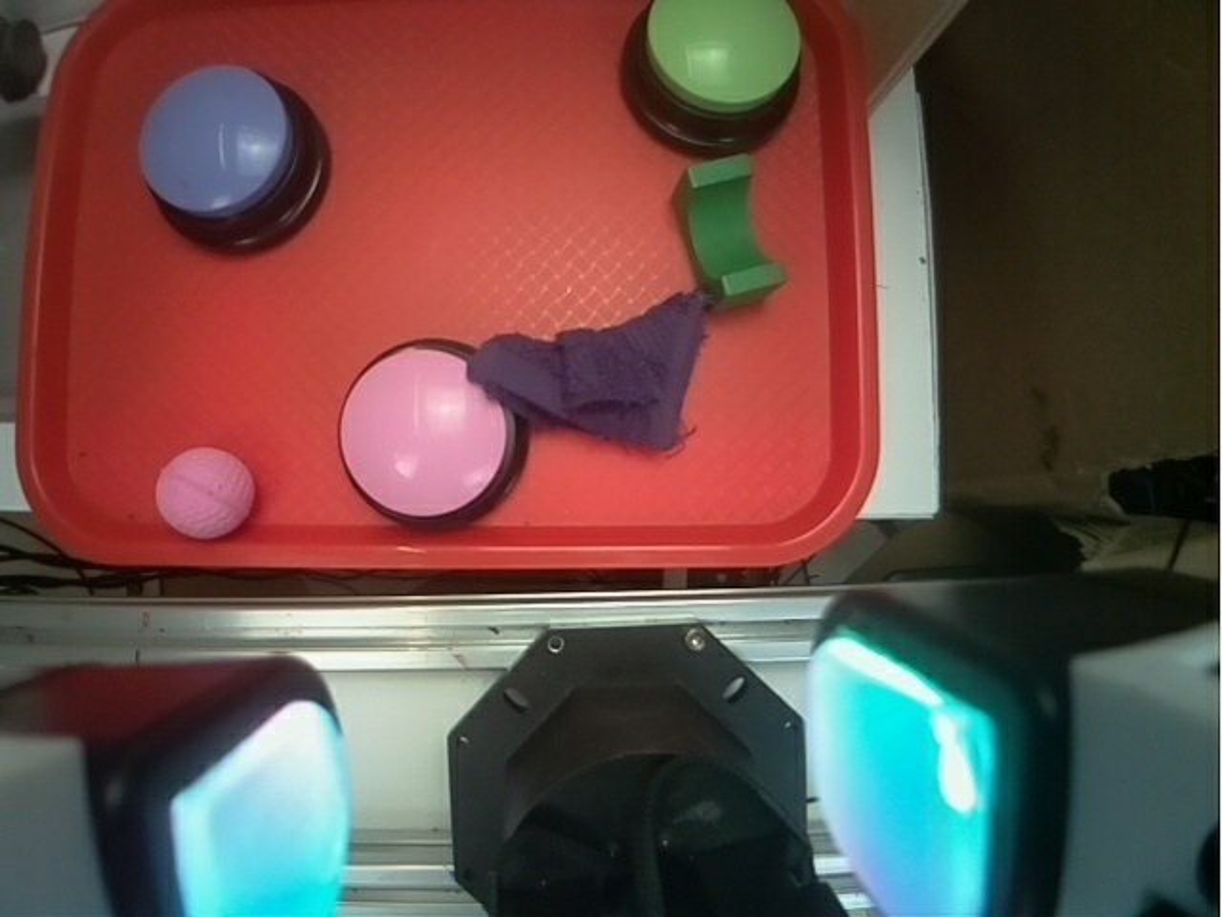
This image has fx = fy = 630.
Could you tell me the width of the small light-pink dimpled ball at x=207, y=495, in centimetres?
Roughly 4.1 centimetres.
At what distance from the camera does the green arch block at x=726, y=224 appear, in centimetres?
28.3 centimetres.
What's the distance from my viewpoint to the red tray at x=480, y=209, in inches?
I'd estimate 11.4 inches.
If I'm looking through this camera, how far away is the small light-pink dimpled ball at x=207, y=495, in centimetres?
Approximately 26.1 centimetres.
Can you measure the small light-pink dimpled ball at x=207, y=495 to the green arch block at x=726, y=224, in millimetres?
I'd say 257 millimetres.
